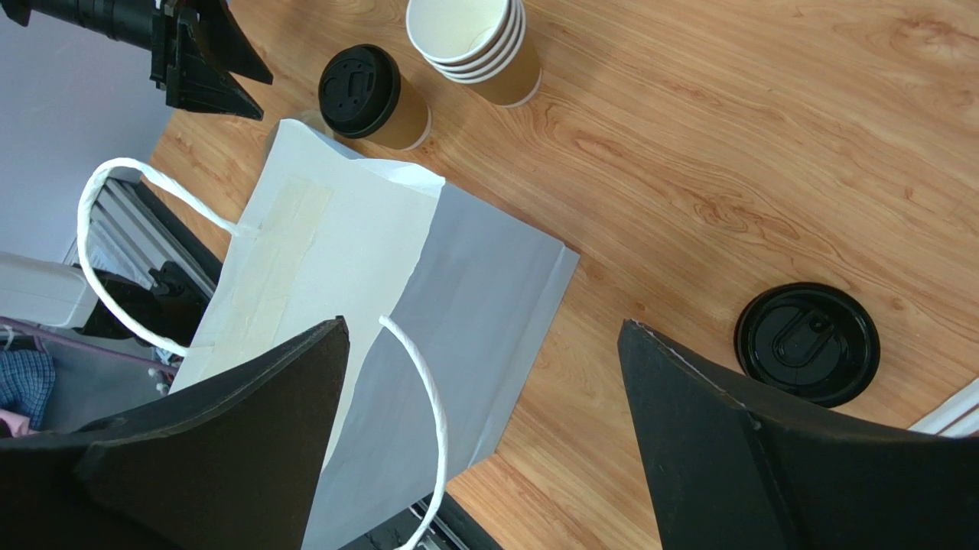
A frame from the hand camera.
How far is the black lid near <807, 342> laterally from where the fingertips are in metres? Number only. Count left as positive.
-0.239
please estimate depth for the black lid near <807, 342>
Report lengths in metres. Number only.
0.361
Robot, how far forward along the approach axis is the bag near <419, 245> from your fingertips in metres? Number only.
0.069
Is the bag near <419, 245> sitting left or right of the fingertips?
left
